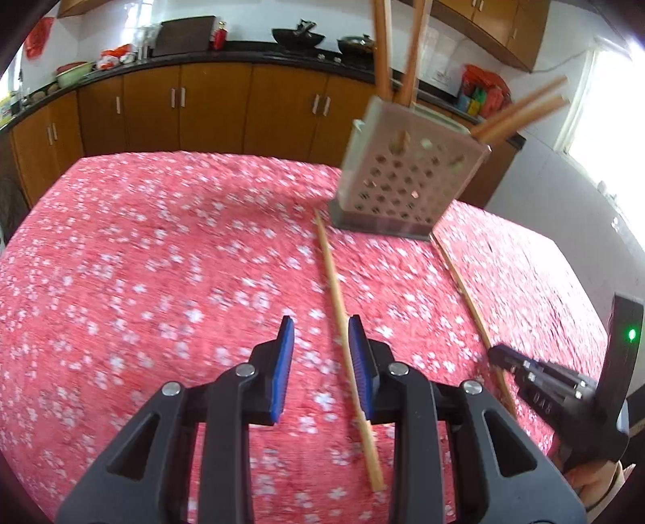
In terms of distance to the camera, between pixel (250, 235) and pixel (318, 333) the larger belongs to pixel (250, 235).
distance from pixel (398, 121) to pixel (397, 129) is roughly 0.8 cm
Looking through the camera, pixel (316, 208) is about 28.0 cm away.
